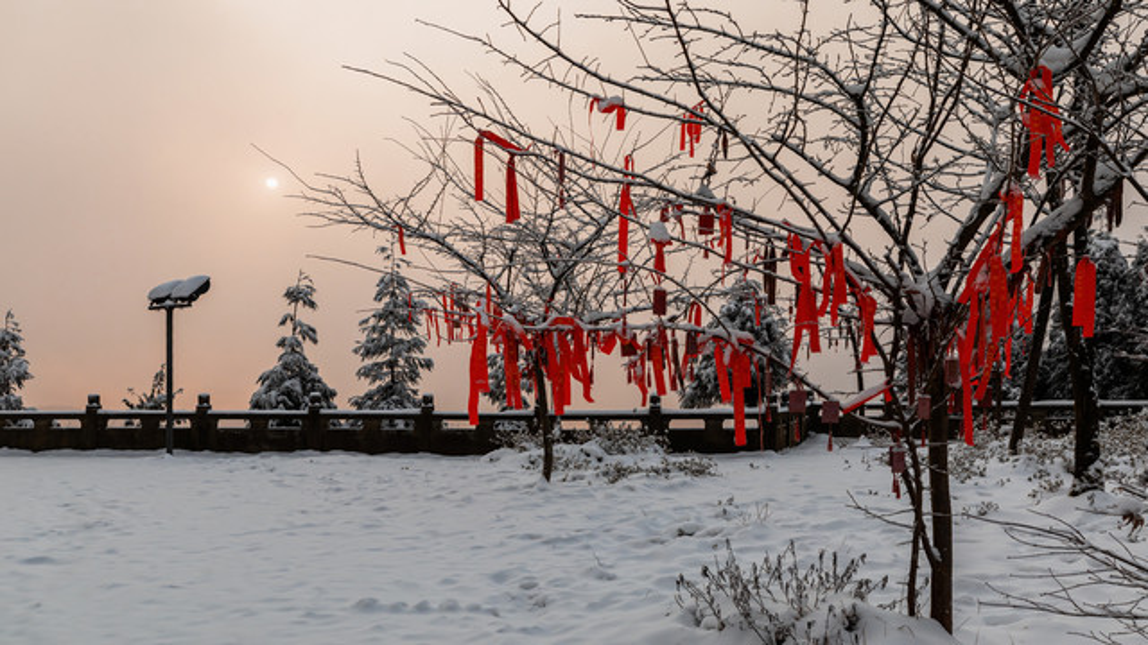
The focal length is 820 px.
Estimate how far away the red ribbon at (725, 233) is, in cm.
447.3
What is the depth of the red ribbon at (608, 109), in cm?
490.2
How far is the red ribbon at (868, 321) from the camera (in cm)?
426.2
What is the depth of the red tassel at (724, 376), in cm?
463.7
